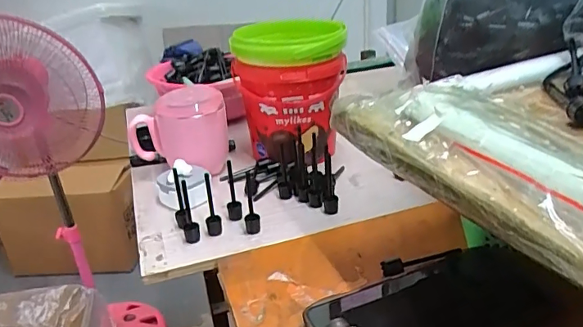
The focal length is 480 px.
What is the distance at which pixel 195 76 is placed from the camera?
701mm

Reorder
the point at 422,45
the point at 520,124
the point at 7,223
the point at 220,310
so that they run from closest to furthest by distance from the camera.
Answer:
the point at 520,124 → the point at 422,45 → the point at 220,310 → the point at 7,223

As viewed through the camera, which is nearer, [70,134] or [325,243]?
[325,243]

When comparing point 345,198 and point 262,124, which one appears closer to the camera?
point 345,198

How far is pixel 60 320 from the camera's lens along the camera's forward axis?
775 mm

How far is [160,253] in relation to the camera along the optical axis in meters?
0.43

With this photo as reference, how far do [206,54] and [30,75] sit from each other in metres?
0.48

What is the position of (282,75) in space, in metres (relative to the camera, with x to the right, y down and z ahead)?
(-0.009, -0.095, 0.514)

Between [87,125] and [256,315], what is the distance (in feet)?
2.74

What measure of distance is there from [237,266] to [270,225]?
7.3 cm

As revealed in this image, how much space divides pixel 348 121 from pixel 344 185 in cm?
18.4

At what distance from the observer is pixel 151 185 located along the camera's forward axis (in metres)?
0.55

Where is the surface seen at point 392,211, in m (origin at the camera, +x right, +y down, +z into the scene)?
(0.100, 0.047, 0.472)

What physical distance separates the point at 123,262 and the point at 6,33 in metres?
0.86

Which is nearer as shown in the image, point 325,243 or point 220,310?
point 325,243

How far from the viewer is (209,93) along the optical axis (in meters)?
0.55

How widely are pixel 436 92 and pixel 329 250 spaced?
17.0 centimetres

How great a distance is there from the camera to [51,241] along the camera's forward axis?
1462 mm

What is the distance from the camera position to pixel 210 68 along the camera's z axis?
69.6 centimetres

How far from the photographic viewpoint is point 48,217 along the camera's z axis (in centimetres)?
139.1

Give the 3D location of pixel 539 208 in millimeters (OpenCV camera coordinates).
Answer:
(108, 20, 207)

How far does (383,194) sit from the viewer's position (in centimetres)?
50.4

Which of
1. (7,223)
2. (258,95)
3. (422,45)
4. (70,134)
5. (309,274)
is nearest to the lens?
(309,274)
